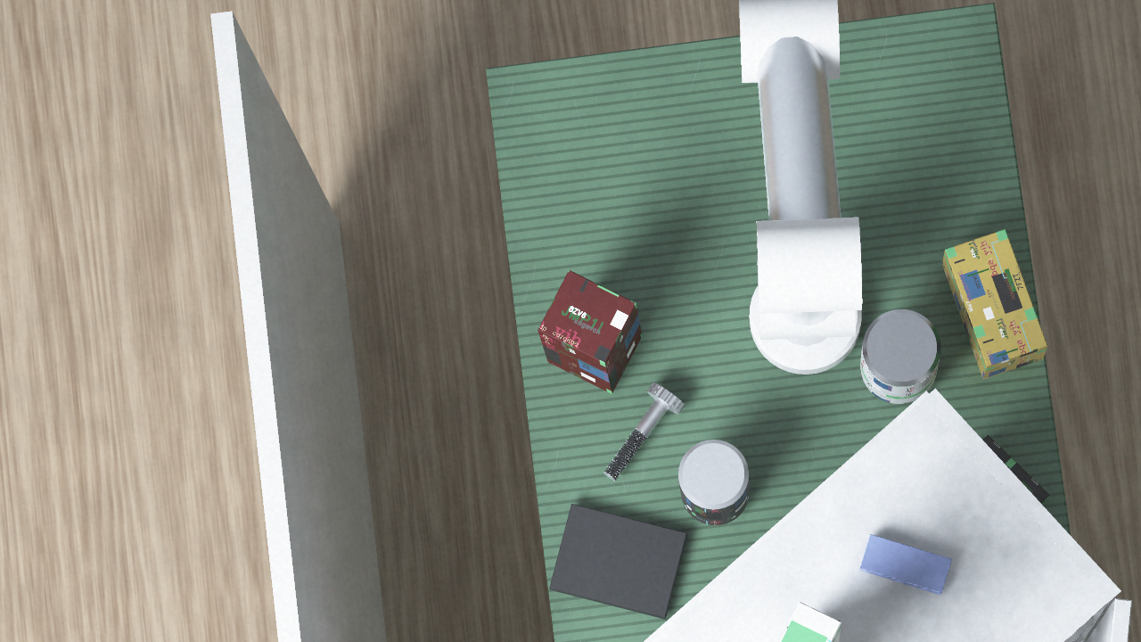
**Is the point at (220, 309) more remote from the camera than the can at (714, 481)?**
Yes

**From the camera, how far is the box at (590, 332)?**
Close to 13.0 ft.

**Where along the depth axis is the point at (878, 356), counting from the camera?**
13.2 ft or so.

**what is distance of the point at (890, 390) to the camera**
13.3 ft.

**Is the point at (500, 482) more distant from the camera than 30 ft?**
No

